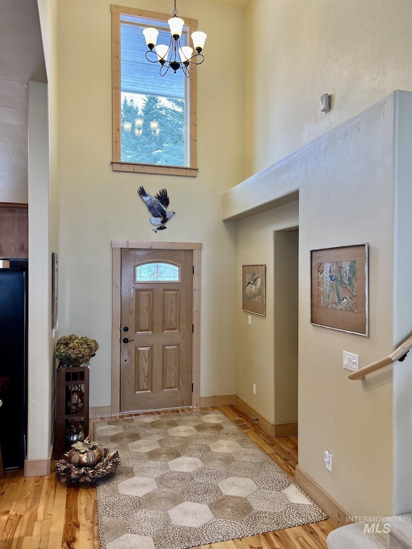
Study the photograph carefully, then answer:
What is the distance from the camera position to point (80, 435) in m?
3.71

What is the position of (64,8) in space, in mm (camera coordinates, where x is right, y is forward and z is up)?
(-1688, 4609, 3162)

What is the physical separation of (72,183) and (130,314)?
1731 mm

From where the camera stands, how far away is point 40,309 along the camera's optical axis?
11.0ft

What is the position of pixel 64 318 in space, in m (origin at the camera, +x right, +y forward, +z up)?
(-1.68, 4.61, -0.52)

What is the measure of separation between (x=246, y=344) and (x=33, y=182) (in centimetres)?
308

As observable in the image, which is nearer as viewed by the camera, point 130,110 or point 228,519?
point 228,519

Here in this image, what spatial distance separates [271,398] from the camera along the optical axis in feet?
13.8

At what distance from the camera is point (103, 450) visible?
3.37 m

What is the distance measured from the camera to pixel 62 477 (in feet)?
10.5

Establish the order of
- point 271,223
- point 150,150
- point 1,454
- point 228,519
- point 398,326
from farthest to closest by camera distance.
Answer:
point 150,150, point 271,223, point 1,454, point 228,519, point 398,326

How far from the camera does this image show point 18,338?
3404mm

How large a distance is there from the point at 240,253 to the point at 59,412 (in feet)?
9.36

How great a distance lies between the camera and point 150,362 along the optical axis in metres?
4.95

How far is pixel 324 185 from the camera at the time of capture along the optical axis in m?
2.90

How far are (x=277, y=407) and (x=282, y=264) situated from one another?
154 centimetres

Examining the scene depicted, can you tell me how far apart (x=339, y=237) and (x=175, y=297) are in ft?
9.07

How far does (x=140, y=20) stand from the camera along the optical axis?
16.3 ft

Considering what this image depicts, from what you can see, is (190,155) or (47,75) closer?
(47,75)

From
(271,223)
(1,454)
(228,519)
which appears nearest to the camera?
(228,519)

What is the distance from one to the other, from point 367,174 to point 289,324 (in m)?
2.14

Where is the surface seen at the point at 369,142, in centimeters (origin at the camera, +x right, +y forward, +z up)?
(101, 240, 82)

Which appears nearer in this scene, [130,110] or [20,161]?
[20,161]
